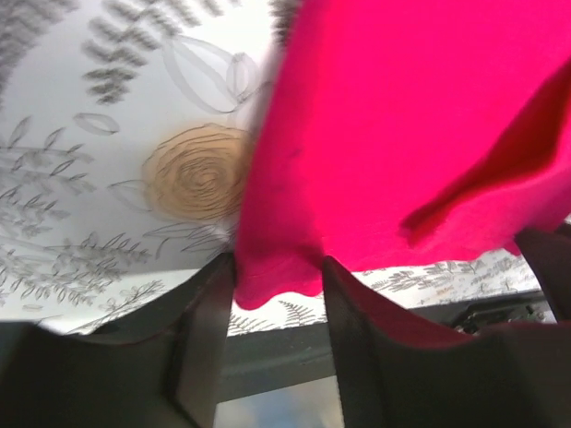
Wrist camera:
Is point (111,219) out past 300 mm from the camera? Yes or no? No
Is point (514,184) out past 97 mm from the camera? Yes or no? Yes
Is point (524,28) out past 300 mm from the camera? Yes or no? No
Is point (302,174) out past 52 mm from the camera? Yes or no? Yes
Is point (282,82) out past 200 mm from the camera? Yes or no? No
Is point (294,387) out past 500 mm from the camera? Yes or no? No
